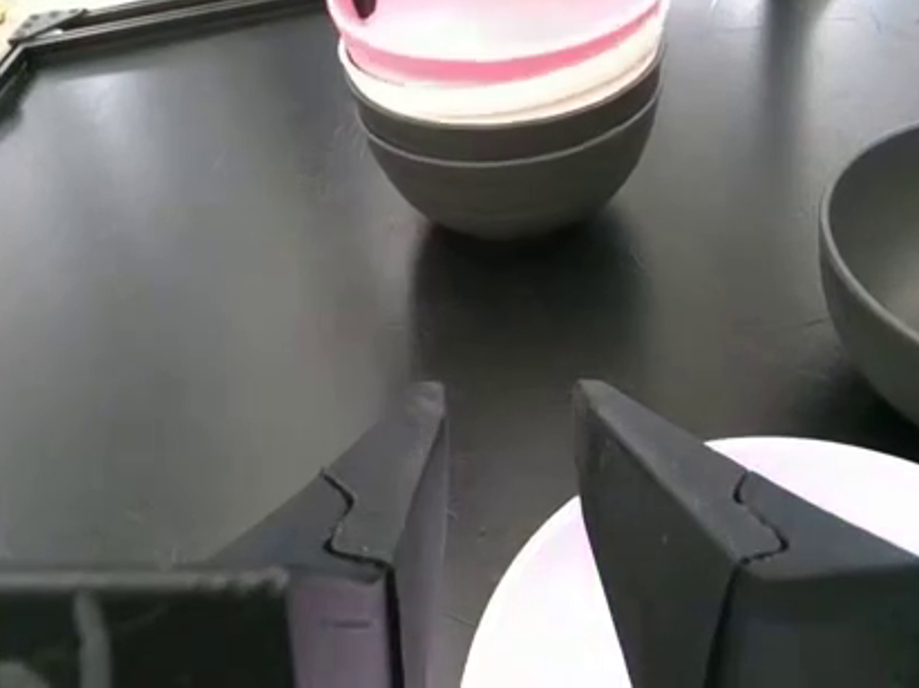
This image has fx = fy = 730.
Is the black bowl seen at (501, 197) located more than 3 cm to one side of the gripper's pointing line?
no

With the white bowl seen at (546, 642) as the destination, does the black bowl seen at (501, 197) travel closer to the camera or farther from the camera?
closer

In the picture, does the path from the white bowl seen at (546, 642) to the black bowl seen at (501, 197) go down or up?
up

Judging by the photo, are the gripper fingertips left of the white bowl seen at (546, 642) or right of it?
left

